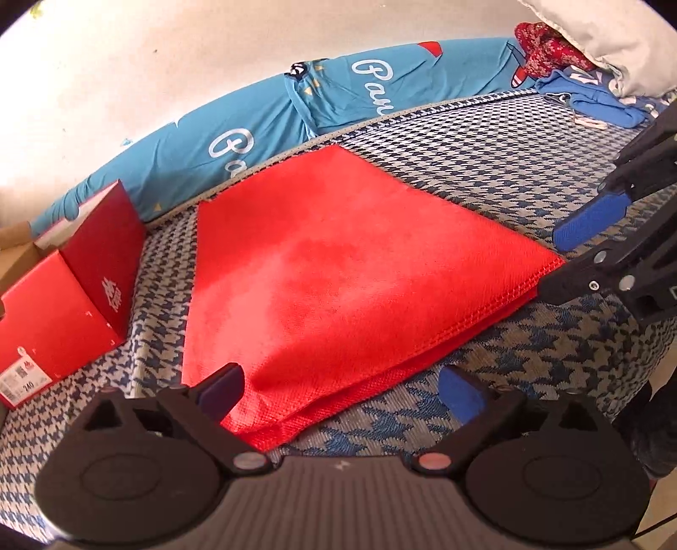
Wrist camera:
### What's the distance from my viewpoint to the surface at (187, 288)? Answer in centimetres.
30.7 cm.

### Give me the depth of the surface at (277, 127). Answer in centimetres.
51.4 cm.

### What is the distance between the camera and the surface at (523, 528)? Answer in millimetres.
33 mm.

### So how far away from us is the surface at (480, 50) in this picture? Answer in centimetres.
54.1 cm.

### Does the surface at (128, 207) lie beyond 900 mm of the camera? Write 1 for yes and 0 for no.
0

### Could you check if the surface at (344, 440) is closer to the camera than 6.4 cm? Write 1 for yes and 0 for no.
0

